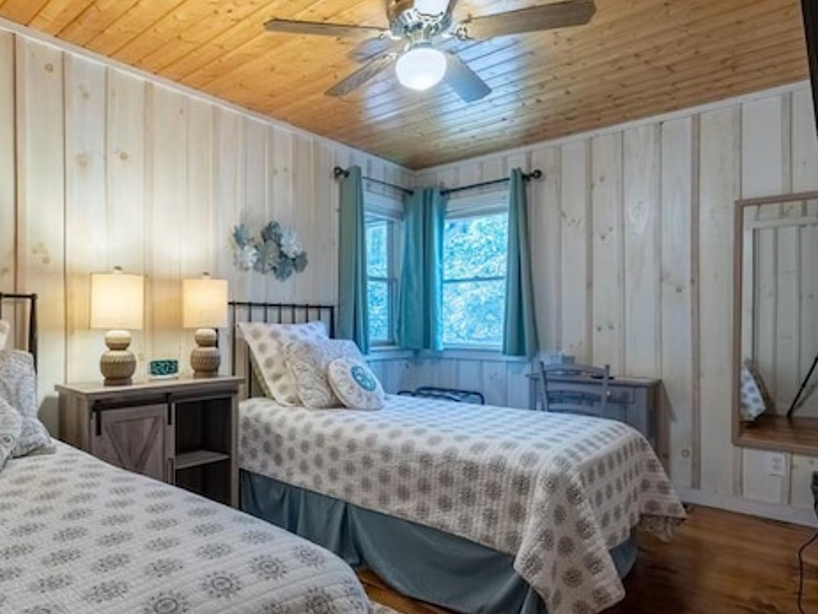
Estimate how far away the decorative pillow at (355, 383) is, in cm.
298.9
